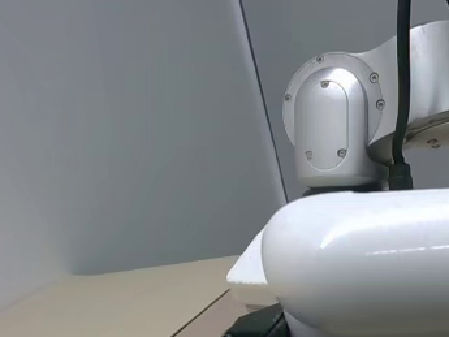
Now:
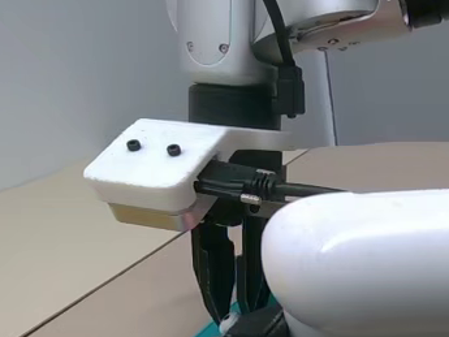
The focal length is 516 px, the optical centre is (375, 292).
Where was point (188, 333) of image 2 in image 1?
out of view
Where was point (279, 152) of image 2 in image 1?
hidden
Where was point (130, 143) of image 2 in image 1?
moved
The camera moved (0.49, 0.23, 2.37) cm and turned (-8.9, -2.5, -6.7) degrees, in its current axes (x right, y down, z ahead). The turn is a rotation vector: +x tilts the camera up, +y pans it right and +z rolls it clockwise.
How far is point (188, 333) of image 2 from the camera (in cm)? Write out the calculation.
In image 1: out of view, so can't triangulate
Depth ≈ 30.4 cm
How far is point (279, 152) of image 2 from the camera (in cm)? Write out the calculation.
In image 1: hidden, so can't triangulate
Depth ≈ 26.5 cm
